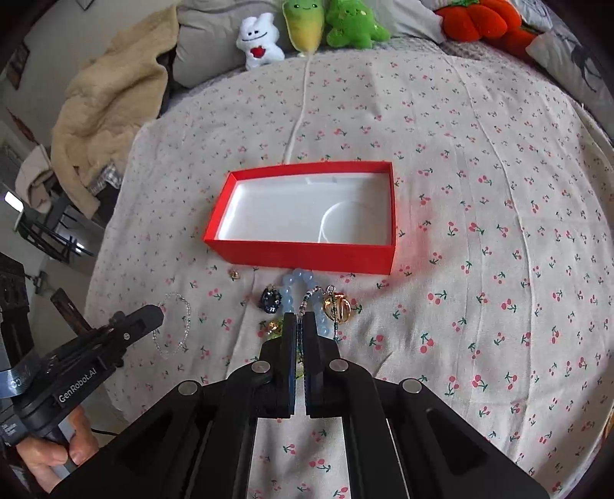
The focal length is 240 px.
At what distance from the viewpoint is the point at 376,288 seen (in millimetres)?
210

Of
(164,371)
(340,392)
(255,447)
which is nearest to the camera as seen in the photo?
(340,392)

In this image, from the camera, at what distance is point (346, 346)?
0.198m

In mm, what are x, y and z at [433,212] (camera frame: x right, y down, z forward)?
(141, -49, 219)

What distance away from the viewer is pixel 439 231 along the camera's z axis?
0.681 feet

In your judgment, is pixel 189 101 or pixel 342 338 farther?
pixel 189 101

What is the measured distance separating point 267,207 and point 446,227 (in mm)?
189

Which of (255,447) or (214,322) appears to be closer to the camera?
(255,447)

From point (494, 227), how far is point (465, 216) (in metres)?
0.037

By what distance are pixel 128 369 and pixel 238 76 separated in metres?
0.627

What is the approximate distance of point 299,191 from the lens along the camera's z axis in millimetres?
241

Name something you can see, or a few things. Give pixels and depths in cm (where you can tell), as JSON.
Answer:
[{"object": "red box", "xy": [307, 214], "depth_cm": 22.8}, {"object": "dark charm", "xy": [270, 301], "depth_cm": 22.7}, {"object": "gold ring", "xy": [338, 307]}, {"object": "small gold stud", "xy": [233, 273], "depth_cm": 26.0}, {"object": "blue bead bracelet", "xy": [295, 288]}]

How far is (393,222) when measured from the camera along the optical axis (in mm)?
174

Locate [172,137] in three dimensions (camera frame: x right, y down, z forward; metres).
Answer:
(-0.330, -0.311, 0.482)

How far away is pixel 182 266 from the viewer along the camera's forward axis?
0.291m

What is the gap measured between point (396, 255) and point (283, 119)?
0.303m

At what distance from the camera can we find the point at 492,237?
183mm

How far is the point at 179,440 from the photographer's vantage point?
4.2 cm
